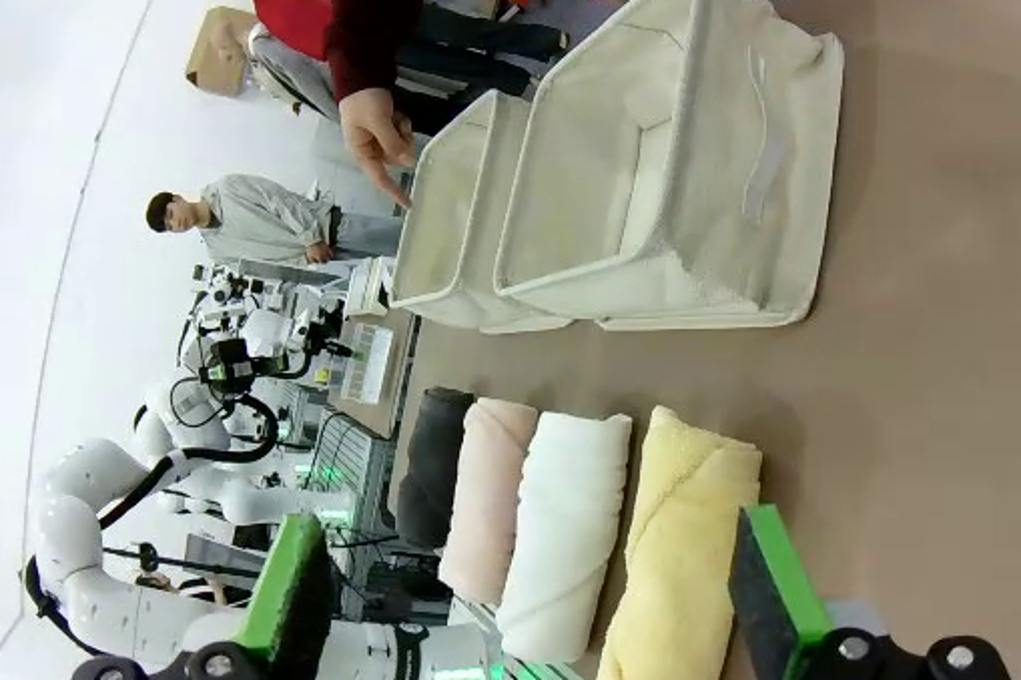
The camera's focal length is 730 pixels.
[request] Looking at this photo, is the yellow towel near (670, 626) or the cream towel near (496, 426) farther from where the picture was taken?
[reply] cream towel
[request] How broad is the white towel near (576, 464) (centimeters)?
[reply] 7.8
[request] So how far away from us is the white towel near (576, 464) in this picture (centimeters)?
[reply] 57.4
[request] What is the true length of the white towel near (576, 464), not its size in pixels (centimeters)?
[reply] 20.2
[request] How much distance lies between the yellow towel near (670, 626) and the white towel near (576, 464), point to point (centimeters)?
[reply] 17.8
